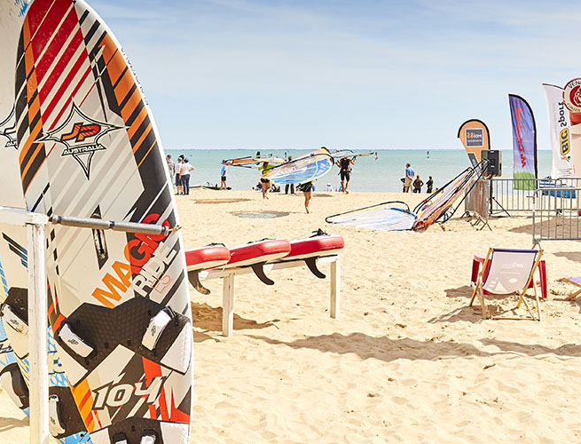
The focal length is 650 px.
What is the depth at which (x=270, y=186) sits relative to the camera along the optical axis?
1027 inches

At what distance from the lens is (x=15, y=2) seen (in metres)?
3.84

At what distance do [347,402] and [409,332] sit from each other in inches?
90.0

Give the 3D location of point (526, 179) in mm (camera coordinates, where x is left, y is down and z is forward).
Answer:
(-7261, -1337, 21138)

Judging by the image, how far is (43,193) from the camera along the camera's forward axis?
361 centimetres

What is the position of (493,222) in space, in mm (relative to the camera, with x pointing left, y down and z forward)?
(-5400, -11, 18236)

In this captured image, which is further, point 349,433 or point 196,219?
point 196,219

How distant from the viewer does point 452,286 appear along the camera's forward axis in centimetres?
985

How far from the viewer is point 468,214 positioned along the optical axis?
60.8 feet

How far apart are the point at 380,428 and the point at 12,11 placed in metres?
3.83

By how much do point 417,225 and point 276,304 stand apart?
8.47 metres

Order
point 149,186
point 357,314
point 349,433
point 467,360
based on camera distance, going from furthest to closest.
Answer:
point 357,314
point 467,360
point 349,433
point 149,186

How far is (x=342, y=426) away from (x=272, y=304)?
368 cm

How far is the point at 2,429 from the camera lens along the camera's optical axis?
4627 millimetres

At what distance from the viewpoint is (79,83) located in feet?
11.3

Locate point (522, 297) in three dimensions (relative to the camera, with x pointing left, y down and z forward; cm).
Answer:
(-275, 88, 820)

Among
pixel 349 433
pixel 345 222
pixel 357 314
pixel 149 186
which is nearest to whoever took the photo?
pixel 149 186

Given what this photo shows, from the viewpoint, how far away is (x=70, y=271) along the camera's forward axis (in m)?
3.68

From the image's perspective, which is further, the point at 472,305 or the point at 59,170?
the point at 472,305

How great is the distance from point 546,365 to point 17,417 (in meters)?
4.67

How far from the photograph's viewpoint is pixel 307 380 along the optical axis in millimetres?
5861

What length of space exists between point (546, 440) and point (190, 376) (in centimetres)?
266
